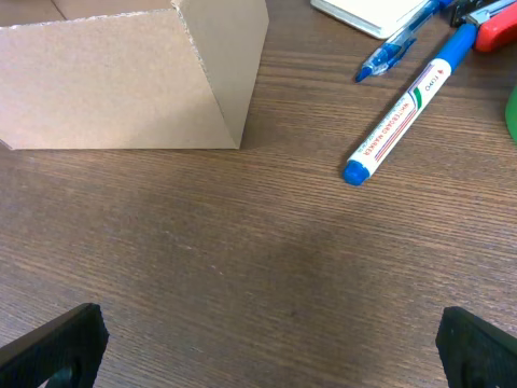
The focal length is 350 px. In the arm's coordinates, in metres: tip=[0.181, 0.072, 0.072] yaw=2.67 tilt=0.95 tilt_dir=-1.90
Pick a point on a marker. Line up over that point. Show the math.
Marker: at (365, 161)
Going straight down, the gripper lands at: (306, 351)
Gap right in the picture ≈ 0.039 m
Gap up in the picture ≈ 0.096 m
Picture right, in the arm's axes = (cos(yaw), sin(yaw)) = (cos(2.67), sin(2.67)) = (-0.891, 0.454)
Picture up, in the arm's axes = (-sin(yaw), cos(yaw)) = (-0.454, -0.891)
Move = gap right × picture right + gap up × picture up = 0.039 × (-0.891, 0.454) + 0.096 × (-0.454, -0.891) = (-0.078, -0.068) m
Goal = tip + move = (0.181, 0.072) + (-0.078, -0.068) = (0.103, 0.004) m
Distance to move = √((-0.078)² + (-0.068)²) = 0.103 m
Lined up before moving (within 0.02 m)? 0.103 ≥ 0.02, so no
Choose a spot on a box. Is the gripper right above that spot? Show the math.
Box: at (71, 73)
Going straight down, the gripper lands at: (306, 351)
Gap right in the picture ≈ -0.114 m
Gap up in the picture ≈ 0.131 m
Picture right, in the arm's axes = (cos(yaw), sin(yaw)) = (cos(2.67), sin(2.67)) = (-0.891, 0.454)
Picture up, in the arm's axes = (-sin(yaw), cos(yaw)) = (-0.454, -0.891)
Move = gap right × picture right + gap up × picture up = -0.114 × (-0.891, 0.454) + 0.131 × (-0.454, -0.891) = (0.042, -0.168) m
Goal = tip + move = (0.181, 0.072) + (0.042, -0.168) = (0.223, -0.096) m
Distance to move = √(0.042² + (-0.168)²) = 0.173 m
Lined up (within 0.02 m)? 0.173 ≥ 0.02, so no
